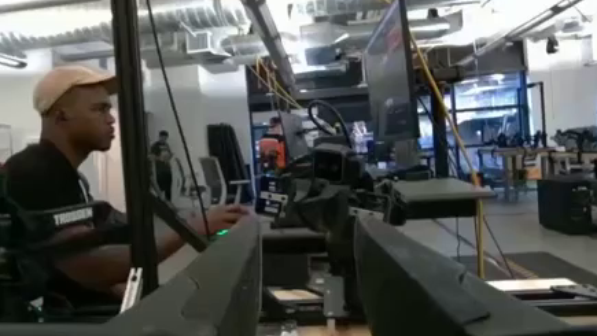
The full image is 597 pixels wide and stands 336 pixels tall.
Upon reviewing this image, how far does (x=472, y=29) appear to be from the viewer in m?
5.25

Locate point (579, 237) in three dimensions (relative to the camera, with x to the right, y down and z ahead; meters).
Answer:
(2.610, 0.647, 4.285)

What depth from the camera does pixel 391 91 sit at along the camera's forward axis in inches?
48.89

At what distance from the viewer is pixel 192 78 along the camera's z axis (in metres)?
5.37

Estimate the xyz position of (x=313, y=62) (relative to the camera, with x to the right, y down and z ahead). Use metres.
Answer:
(0.175, -1.291, 5.391)

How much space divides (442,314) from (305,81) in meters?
5.47

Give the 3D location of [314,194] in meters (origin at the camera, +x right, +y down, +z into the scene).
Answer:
(0.019, 0.031, 0.542)

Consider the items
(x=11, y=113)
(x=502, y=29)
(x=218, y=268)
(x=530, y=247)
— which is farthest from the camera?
(x=502, y=29)

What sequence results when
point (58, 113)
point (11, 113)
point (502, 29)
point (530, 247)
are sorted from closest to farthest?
point (58, 113), point (530, 247), point (11, 113), point (502, 29)

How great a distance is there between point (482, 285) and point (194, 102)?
5524 millimetres

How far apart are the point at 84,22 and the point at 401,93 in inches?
159.83

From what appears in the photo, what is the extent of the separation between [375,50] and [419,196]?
0.48 m

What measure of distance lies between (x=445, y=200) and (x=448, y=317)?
1.14 meters

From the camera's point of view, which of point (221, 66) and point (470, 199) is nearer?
point (470, 199)

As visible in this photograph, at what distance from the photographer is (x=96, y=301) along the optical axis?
0.81m

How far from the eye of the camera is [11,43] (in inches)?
173.37

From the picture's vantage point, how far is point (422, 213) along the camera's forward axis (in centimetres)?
115.1

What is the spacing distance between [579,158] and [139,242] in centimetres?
505.5

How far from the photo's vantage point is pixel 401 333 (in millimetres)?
81

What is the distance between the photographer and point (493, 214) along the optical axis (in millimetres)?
5397

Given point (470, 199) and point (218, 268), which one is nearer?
point (218, 268)

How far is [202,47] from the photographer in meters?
5.14

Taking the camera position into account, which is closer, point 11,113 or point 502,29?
point 11,113
